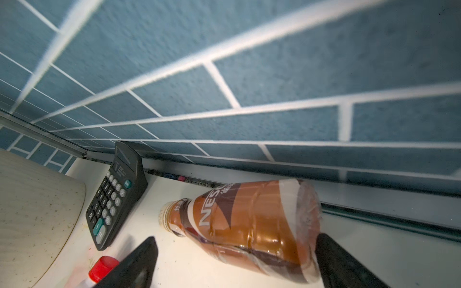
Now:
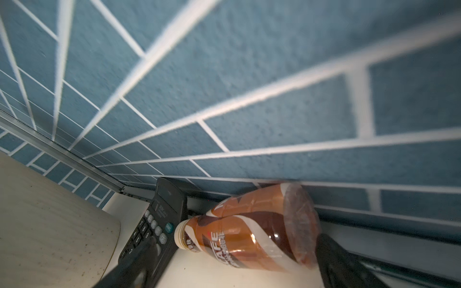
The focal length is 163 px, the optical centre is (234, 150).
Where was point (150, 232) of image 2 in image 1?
[111, 189]
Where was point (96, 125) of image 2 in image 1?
[35, 89]
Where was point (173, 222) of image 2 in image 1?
[131, 180]
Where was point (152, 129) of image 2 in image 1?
[92, 95]
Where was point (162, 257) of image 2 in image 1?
[122, 207]
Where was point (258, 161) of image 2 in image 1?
[185, 124]
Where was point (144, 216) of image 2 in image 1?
[106, 176]
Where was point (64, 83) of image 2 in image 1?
out of view
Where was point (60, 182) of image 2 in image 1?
[9, 149]
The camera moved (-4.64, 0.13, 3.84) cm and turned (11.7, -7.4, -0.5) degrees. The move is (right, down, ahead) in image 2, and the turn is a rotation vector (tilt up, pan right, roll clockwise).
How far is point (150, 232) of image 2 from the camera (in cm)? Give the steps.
Same point in image 1: (111, 189)
Lens distortion: small, but non-square pixels can throw off triangulation
Depth ≈ 24.5 cm
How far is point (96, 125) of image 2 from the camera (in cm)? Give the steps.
Same point in image 1: (35, 89)
Lens distortion: small
Corrected for the turn = (35, 89) rotated by (-11.7, 7.4, 0.5) degrees = (88, 129)
Parallax in x = 88 - 96 = -8 px, too small to triangulate
Depth ≈ 21.9 cm
